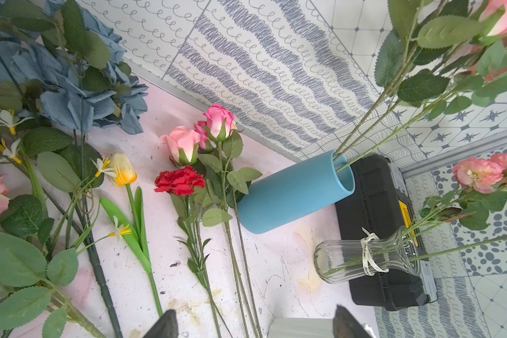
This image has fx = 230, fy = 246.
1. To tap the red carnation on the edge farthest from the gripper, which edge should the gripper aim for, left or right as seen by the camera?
Left.
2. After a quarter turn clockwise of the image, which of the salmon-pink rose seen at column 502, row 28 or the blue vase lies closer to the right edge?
The salmon-pink rose.
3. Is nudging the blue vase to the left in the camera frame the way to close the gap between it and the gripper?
Yes.
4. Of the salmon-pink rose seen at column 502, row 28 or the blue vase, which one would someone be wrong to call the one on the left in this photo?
The salmon-pink rose.
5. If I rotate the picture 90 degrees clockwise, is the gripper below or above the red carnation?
Below.
